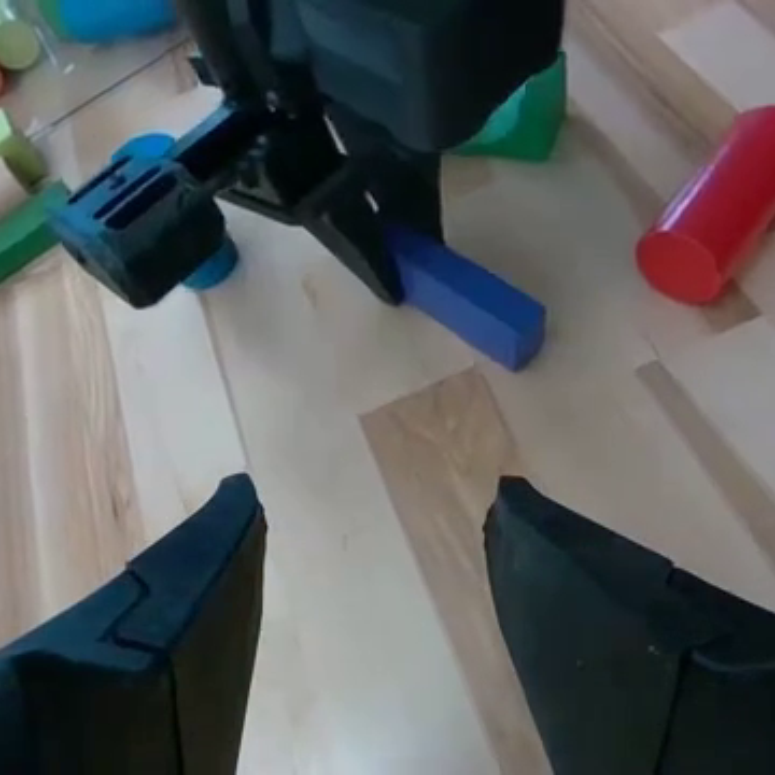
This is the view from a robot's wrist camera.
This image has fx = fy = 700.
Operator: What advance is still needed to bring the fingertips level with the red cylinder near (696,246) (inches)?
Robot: 4.6
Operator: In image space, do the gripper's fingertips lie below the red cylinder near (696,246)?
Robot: yes
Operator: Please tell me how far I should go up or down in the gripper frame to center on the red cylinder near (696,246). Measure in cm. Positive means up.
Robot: 2.6
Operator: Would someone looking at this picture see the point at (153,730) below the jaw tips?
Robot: yes
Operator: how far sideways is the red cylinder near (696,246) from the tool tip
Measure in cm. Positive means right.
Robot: 10.7
